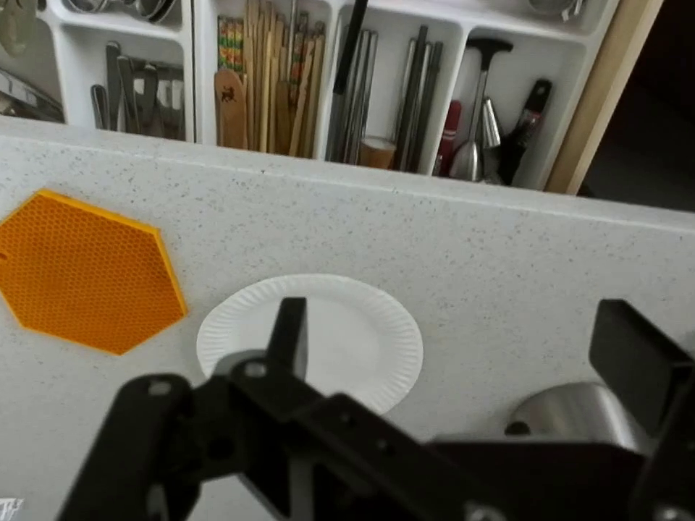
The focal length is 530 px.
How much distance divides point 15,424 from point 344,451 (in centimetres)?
69.7

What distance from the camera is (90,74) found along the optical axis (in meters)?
0.531

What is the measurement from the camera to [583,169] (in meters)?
0.558

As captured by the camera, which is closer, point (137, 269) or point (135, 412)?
point (135, 412)

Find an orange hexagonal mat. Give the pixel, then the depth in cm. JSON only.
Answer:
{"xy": [87, 275], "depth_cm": 49.0}

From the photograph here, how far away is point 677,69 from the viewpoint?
94.5 cm

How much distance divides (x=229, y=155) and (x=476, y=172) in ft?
0.924

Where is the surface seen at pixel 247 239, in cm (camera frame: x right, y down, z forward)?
(-8.9, -1.8, 47.3)

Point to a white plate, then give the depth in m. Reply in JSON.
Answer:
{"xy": [363, 340], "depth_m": 0.544}

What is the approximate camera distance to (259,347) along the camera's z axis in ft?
1.801

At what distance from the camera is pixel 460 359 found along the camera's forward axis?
22.07 inches

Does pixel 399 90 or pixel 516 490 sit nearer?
pixel 516 490

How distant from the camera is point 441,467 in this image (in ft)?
0.257

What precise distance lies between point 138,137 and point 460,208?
0.276 m

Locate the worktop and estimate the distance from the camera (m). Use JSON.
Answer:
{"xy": [496, 254], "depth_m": 0.478}

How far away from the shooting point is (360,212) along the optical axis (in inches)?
17.88

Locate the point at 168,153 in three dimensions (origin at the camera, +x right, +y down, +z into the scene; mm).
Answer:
(-146, -88, 434)

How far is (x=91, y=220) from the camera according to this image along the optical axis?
1.492 ft

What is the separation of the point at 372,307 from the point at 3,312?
1.201ft
